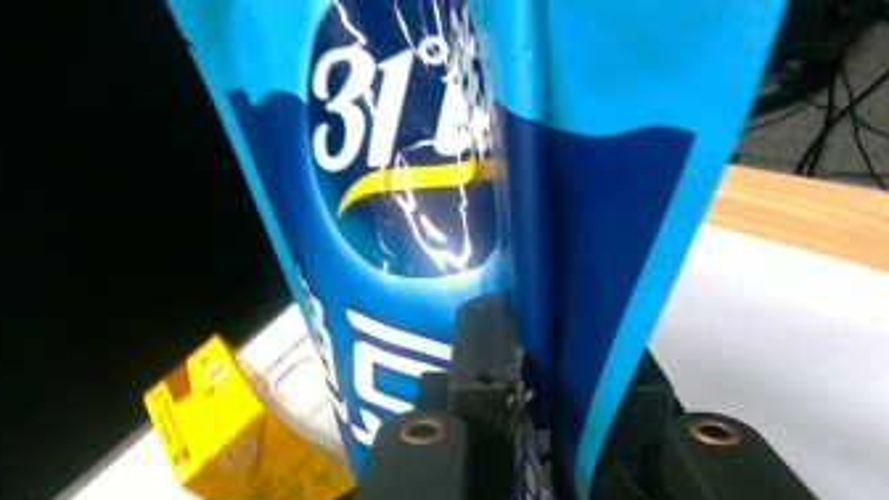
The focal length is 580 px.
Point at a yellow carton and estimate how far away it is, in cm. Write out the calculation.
Position in the image: (242, 461)
Edges: (196, 490), (274, 415)
Size in the image = sqrt((274 - 196)**2 + (490 - 415)**2) = 108 px
Real size ~ 3.8 cm
Distance = focal length * real size / size in the image = 580 * 3.8 / 108 = 20.4 cm
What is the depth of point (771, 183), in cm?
37.9
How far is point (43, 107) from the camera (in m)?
0.830
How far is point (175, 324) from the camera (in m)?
1.084
